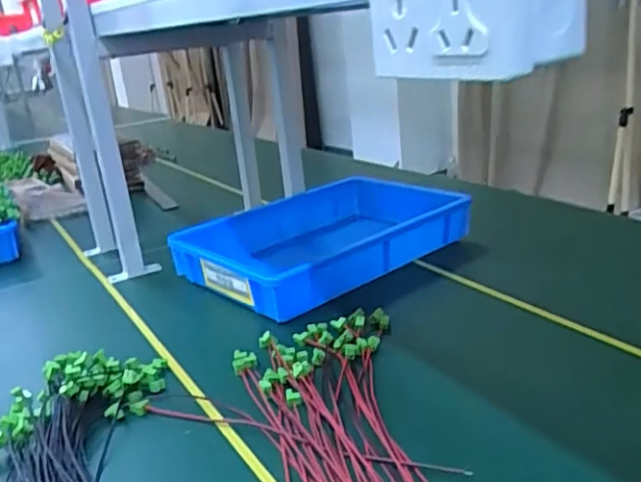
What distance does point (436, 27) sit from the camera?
0.262 metres

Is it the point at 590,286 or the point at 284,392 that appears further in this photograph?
the point at 590,286

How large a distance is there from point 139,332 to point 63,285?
23.6cm

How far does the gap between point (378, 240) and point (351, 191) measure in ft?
0.833

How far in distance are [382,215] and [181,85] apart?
5.794 feet

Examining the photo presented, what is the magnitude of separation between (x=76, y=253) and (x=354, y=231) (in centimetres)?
49.2

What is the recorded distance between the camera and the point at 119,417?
64.1 centimetres

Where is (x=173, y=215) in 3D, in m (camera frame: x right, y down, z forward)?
(-0.331, -0.056, 1.397)

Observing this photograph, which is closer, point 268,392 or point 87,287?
point 268,392

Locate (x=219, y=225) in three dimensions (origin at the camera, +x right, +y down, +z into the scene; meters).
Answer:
(-0.156, -0.024, 0.963)

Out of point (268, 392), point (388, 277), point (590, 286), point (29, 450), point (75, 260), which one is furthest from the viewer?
point (590, 286)

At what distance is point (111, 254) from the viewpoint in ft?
3.514

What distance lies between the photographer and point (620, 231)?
112.3 centimetres

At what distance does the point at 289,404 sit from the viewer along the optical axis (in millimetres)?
643

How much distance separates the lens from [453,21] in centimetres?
25.4

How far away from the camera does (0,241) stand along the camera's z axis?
1.025 m

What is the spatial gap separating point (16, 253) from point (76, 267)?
12.6 cm

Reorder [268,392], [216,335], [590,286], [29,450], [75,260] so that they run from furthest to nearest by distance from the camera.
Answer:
1. [590,286]
2. [75,260]
3. [216,335]
4. [268,392]
5. [29,450]

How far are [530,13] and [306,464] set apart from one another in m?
0.434

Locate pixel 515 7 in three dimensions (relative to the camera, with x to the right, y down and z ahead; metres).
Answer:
(0.077, -0.092, 0.245)

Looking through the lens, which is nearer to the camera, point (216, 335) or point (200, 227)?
point (216, 335)

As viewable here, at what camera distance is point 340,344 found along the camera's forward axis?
0.743m

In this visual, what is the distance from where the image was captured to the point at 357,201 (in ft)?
3.750
